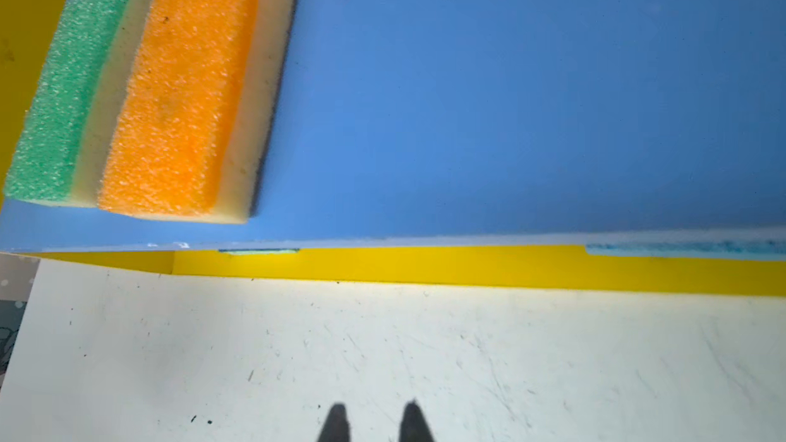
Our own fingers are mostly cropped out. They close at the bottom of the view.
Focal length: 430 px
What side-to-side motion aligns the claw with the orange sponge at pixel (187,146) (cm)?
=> left by 6.1 centimeters
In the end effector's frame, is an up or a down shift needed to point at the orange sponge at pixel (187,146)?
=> up
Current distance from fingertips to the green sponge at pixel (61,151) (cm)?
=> 19.3 centimeters
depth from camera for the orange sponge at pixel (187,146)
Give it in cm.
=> 14.3 centimeters
